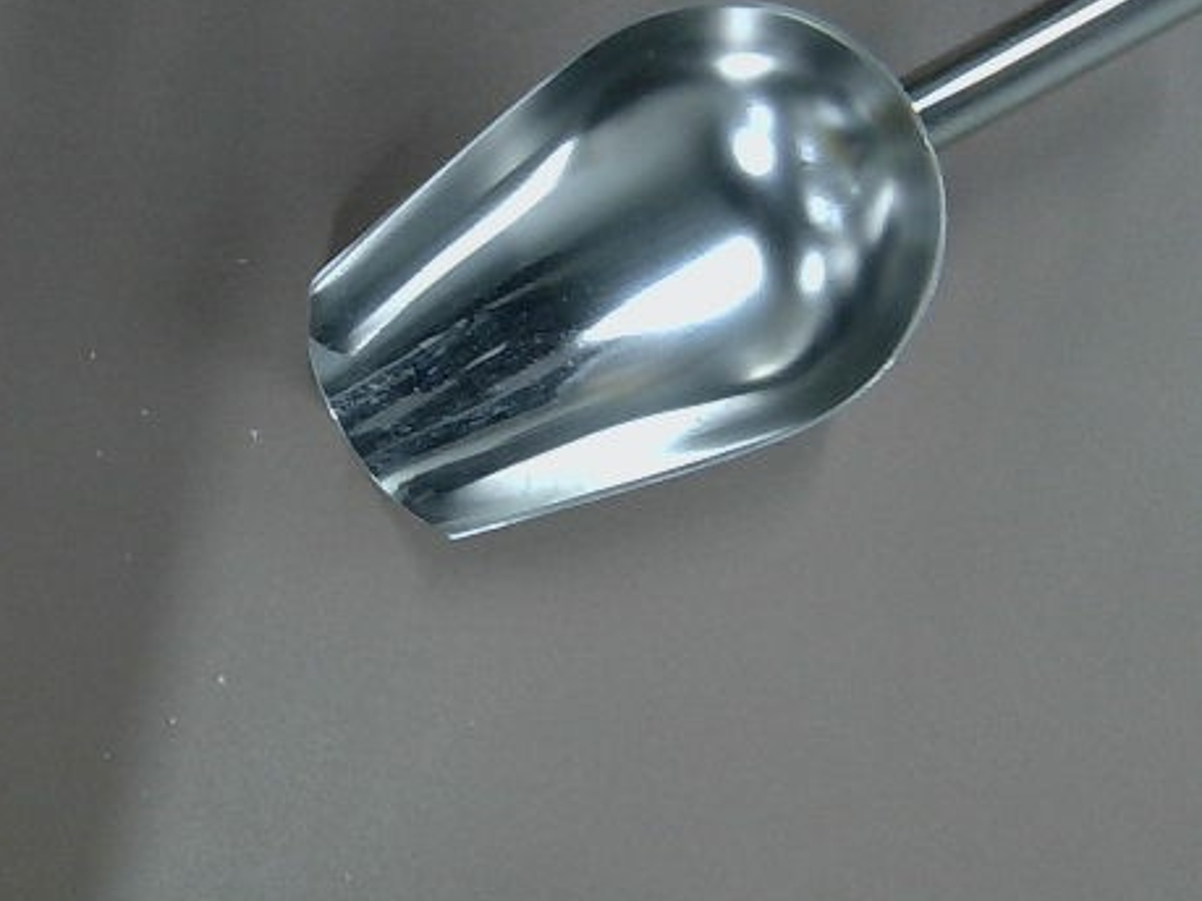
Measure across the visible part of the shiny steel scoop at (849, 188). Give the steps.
Actual size ≈ 7.7 cm
Edge pixels: (720, 6), (928, 298)
Apparent size = √((928 − 720)² + (298 − 6)²) = 359 px
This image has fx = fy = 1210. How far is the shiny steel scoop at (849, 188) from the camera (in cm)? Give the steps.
Distance from the camera = focal length × actual size / apparent size = 1210 × 7.7 / 359 = 26.0 cm
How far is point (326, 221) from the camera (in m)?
0.297
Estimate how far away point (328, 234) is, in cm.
29.7
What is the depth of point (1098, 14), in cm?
25.4
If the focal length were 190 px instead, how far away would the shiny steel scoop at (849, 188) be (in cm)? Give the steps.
Distance from the camera = focal length × actual size / apparent size = 190 × 7.7 / 359 = 4.1 cm
